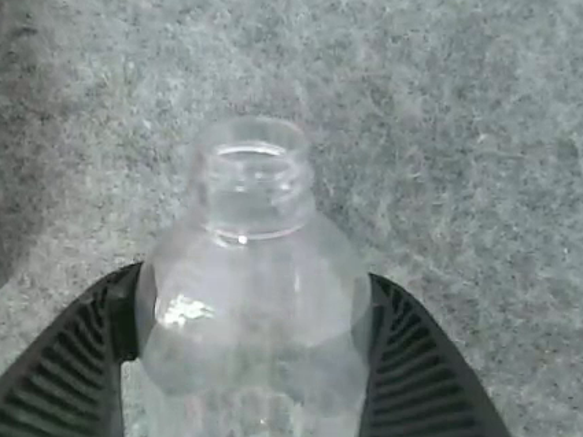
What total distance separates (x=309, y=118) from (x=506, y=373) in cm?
9.5

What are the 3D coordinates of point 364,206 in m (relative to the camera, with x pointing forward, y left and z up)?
(0.188, -0.022, 0.004)

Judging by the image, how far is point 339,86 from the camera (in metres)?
0.189

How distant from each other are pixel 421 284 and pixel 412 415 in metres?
0.096

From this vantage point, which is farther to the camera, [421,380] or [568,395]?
[568,395]

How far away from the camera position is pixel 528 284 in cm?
18.8

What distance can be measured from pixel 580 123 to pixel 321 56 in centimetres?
8.1

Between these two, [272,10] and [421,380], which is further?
[272,10]

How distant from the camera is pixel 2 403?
0.296 ft

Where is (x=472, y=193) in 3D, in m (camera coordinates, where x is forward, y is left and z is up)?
(0.189, -0.054, 0.008)

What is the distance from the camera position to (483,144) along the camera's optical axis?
19.0 centimetres

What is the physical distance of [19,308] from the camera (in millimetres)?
185

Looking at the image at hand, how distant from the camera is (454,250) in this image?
0.617ft

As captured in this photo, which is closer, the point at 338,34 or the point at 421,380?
the point at 421,380

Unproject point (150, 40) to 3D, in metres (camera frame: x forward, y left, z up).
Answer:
(0.189, 0.044, 0.056)

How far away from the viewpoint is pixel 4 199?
0.186 m

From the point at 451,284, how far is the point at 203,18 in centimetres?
11.1

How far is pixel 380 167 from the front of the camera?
0.618 feet

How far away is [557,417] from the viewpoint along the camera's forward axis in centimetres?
18.7

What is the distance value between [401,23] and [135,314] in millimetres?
121

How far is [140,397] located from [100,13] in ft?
0.383
